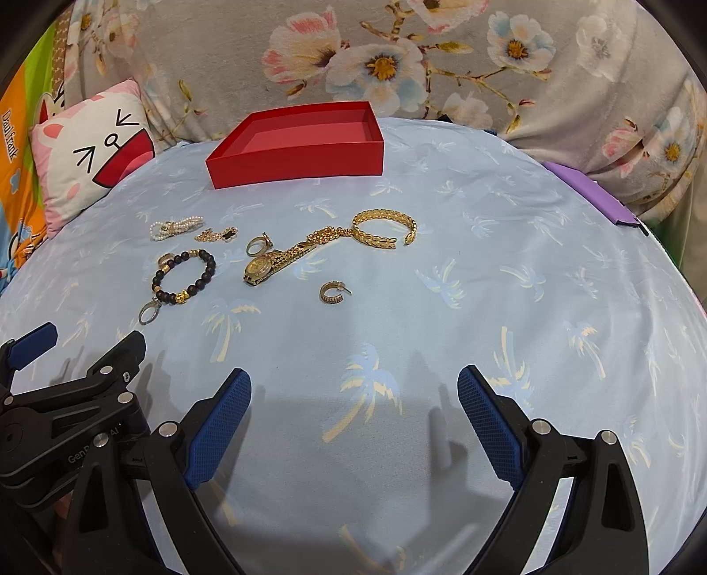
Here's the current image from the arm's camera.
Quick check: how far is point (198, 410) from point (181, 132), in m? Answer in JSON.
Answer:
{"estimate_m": 0.786}
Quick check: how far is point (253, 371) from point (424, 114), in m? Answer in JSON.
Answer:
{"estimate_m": 0.649}
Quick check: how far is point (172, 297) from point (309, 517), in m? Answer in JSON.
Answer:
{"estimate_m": 0.178}
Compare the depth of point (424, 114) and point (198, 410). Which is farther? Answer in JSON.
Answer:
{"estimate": "point (424, 114)"}
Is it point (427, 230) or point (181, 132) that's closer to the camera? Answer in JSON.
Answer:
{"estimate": "point (427, 230)"}
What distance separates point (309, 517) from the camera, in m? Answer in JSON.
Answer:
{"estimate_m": 0.092}
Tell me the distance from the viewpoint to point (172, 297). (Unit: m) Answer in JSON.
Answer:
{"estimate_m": 0.177}
